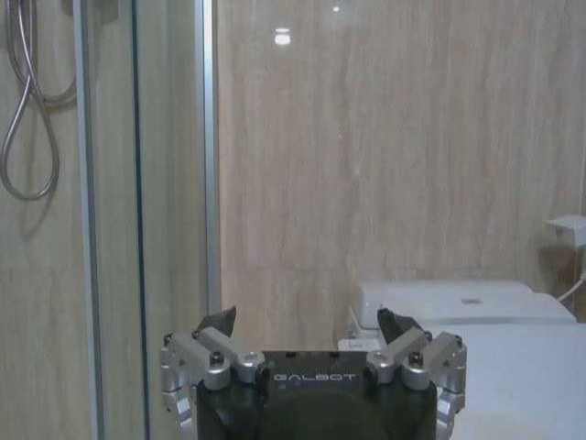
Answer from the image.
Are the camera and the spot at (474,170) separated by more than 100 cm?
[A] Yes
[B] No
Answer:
[B] No
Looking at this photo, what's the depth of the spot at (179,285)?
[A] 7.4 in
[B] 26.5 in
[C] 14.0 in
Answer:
[B] 26.5 in
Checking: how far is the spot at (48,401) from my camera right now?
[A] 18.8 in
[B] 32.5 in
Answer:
[B] 32.5 in
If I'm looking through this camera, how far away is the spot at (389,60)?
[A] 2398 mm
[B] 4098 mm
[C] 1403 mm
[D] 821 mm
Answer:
[D] 821 mm
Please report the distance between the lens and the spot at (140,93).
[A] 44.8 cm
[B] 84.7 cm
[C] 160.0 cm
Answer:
[A] 44.8 cm
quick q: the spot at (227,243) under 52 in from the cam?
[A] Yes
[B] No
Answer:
[A] Yes
